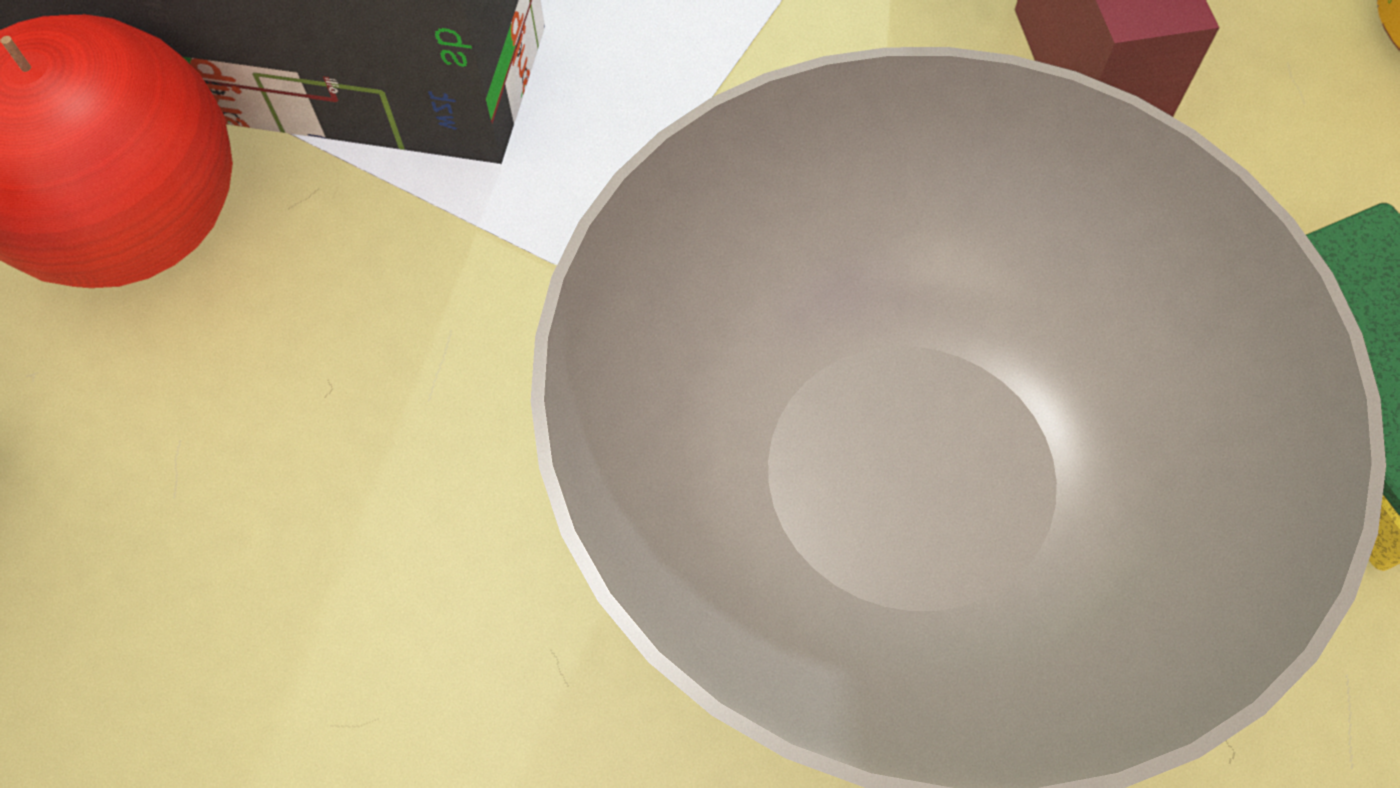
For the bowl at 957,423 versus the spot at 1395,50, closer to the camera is the bowl at 957,423.
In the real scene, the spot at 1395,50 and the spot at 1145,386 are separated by 0.173 meters, point to point.
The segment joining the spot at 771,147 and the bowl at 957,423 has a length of 0.091 meters.
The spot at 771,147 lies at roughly 0.329 meters from the camera.
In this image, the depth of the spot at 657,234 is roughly 0.319 meters.
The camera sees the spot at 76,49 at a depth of 0.316 meters.
